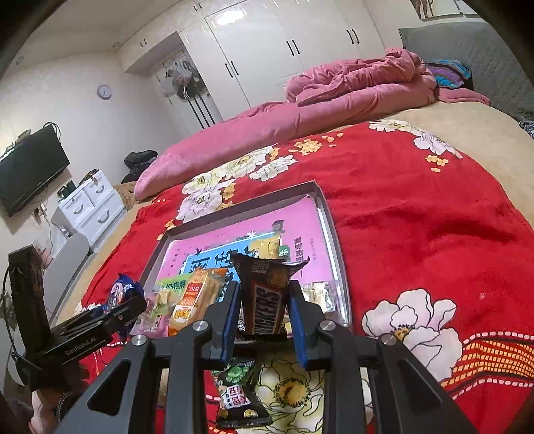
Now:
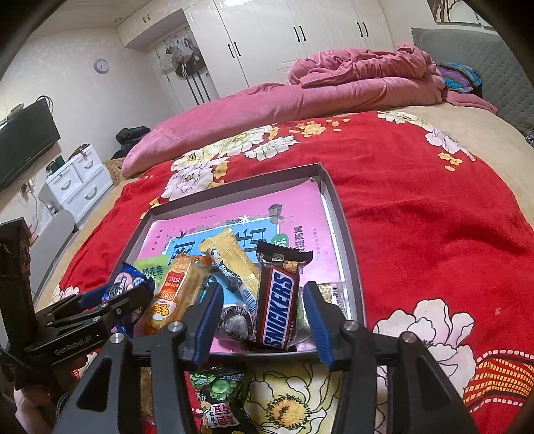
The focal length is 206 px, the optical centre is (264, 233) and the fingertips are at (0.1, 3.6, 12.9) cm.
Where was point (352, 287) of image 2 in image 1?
[342, 286]
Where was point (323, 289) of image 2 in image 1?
[316, 287]
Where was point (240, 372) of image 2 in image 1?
[251, 360]
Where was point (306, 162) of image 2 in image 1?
[303, 180]
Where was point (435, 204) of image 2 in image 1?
[419, 206]
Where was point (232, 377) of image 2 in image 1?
[245, 364]
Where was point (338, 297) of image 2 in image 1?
[330, 294]
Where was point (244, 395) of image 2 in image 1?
[255, 381]
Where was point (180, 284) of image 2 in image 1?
[199, 292]
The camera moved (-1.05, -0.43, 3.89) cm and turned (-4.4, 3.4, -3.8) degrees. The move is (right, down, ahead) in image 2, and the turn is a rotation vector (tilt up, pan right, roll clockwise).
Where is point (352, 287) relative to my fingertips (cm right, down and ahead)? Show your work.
In image 1: (342, 286)
Lens distortion: small
With the camera's turn undone = (342, 286) rotated by (4.4, -3.4, 3.8) degrees = (324, 273)
Shift in x = 324 - 352 = -28 px
Pixels from centre = 324 - 264 = 60 px
Depth = (focal length · move right - pixels from centre · move ahead) / shift = (206 · (-1.05) - 60 · 3.89) / (-28) = (-216.3 - 233.4) / (-28) = -449.7 / (-28) = 16.1 cm
Right of the camera ≈ 7.5 cm
Down from the camera ≈ 4.6 cm
From the fingertips = (right, down, depth) - fingertips = (7.5, 4.6, 16.1) - (0.1, 3.6, 12.9) = (7.4, 1.0, 3.2) cm
Between the fingers? no
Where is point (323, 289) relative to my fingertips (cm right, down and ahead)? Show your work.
In image 1: (316, 287)
Lens distortion: small
With the camera's turn undone = (316, 287) rotated by (4.4, -3.4, 3.8) degrees = (299, 273)
Shift in x = 299 - 323 = -24 px
Pixels from centre = 299 - 264 = 35 px
Depth = (focal length · move right - pixels from centre · move ahead) / shift = (206 · (-1.05) - 35 · 3.89) / (-24) = (-216.3 - 136.15) / (-24) = -352.45 / (-24) = 14.7 cm
Right of the camera ≈ 4.5 cm
Down from the camera ≈ 4.2 cm
From the fingertips = (right, down, depth) - fingertips = (4.5, 4.2, 14.7) - (0.1, 3.6, 12.9) = (4.4, 0.6, 1.8) cm
Between the fingers? no
